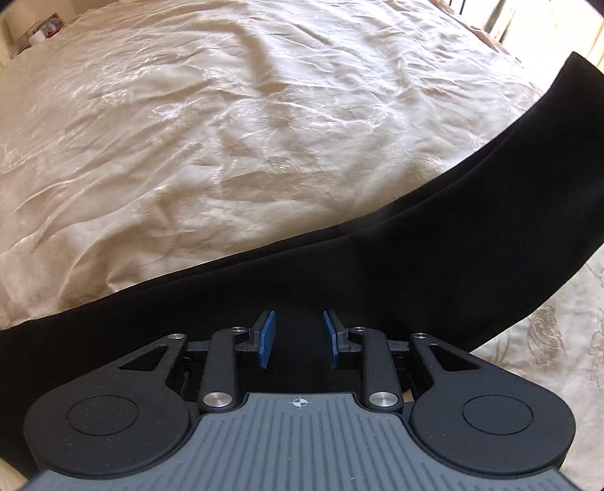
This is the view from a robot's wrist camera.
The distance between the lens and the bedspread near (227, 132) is 24.1 cm.
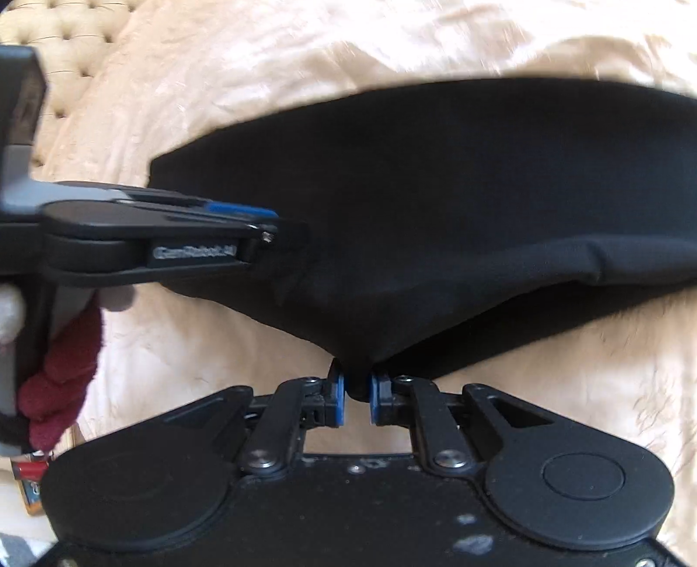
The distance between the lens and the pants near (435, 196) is 13.8 cm.
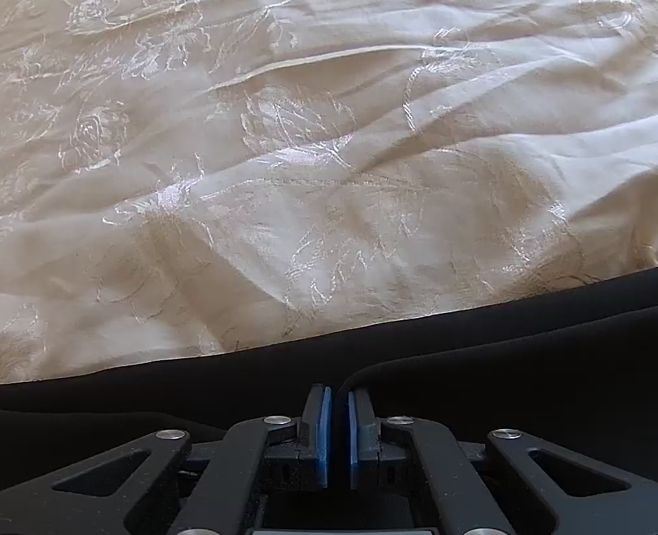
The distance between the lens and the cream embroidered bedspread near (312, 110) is 22.2 cm.
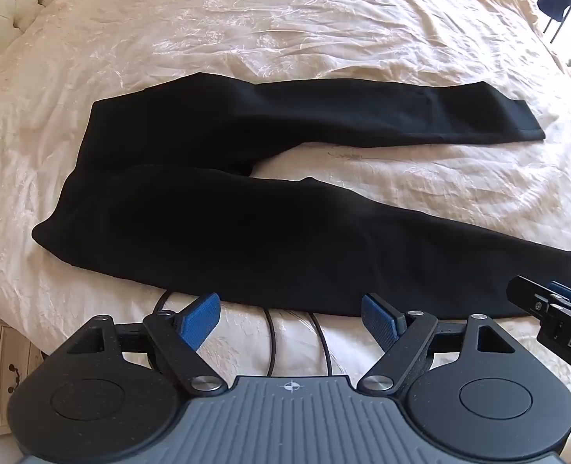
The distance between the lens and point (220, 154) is 34.2 cm.
